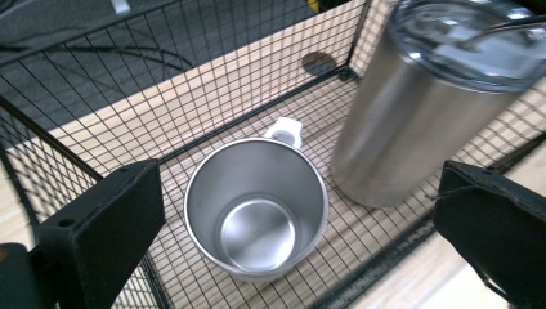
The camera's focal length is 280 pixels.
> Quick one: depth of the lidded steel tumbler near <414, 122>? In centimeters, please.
16.4 cm
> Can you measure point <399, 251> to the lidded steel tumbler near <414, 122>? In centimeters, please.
13.8 cm
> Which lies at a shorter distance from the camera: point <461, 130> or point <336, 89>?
point <461, 130>
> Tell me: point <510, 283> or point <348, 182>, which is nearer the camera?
point <510, 283>
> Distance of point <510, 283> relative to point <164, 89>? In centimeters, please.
36.4 cm
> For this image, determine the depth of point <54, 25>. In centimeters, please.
131.6 cm
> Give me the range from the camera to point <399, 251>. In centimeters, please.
24.8 cm
